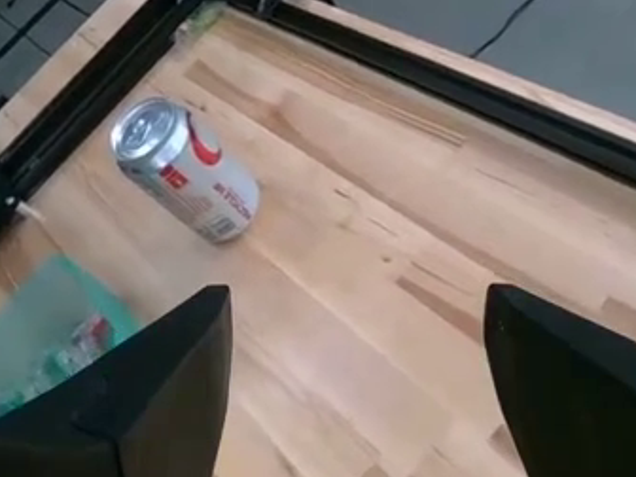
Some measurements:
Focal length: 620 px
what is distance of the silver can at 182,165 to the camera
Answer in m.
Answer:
Roughly 0.429 m from the viewpoint.
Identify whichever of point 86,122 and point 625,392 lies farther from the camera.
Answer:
point 86,122
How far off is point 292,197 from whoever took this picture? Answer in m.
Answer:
0.506 m or so.
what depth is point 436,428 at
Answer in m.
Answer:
Close to 0.378 m.
